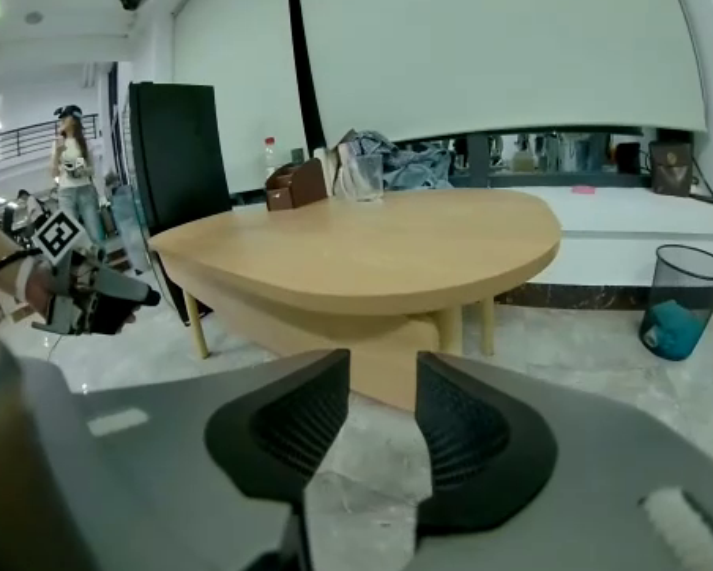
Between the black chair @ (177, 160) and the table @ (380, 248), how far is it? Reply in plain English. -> The segment joining the table @ (380, 248) and the black chair @ (177, 160) has a length of 1.066 m.
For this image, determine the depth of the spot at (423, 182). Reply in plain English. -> From where the picture was taken, the spot at (423, 182) is about 0.736 m away.
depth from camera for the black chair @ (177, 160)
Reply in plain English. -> As far as I can tell, the black chair @ (177, 160) is 0.783 m from the camera.
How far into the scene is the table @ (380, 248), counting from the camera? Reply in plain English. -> In this image, the depth of the table @ (380, 248) is roughly 0.215 m.
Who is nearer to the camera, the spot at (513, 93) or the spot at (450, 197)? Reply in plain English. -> For the spot at (513, 93) versus the spot at (450, 197), closer to the camera is the spot at (450, 197).
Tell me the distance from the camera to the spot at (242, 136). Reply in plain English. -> The scene depth at the spot at (242, 136) is 1.304 m.
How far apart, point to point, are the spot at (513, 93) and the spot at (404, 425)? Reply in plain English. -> Taking depth into account, the spot at (513, 93) and the spot at (404, 425) are 1.039 m apart.
